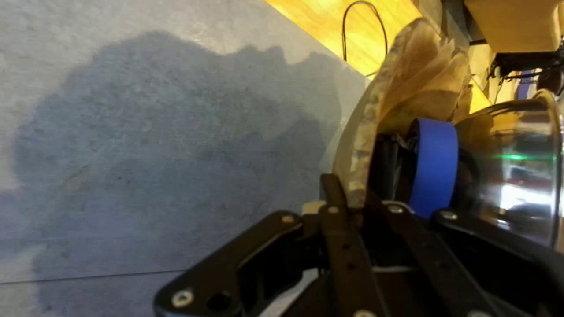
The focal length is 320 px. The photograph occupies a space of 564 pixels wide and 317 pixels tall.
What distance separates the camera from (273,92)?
0.932ft

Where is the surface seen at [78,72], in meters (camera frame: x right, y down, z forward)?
(-0.116, -0.050, 0.183)

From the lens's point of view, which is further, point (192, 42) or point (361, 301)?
point (192, 42)

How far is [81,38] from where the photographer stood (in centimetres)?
18.0

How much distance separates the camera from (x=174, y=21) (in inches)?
8.40

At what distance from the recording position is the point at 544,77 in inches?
136.78

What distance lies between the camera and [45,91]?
17.4 cm

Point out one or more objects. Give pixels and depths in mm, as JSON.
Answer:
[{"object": "blue tape roll", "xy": [434, 171], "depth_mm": 185}]

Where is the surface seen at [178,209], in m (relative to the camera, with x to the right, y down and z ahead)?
(-0.079, 0.037, 0.242)

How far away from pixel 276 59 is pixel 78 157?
0.167 meters

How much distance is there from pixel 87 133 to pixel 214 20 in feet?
0.377

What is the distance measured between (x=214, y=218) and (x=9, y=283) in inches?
5.13

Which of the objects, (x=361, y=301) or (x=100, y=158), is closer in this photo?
(x=361, y=301)

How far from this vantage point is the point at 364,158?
14.0 centimetres

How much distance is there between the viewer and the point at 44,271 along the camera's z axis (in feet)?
0.622

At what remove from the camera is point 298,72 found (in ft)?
0.985

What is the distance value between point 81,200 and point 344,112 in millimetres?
263

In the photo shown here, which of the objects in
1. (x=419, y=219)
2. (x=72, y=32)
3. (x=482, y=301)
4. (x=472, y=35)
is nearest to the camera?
(x=482, y=301)
